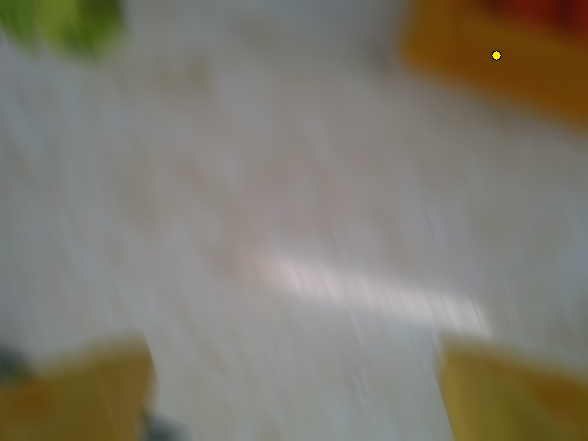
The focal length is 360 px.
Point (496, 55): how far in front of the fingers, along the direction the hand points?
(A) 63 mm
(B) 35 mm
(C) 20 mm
(A) 63 mm
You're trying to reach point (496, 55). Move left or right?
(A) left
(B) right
(B) right
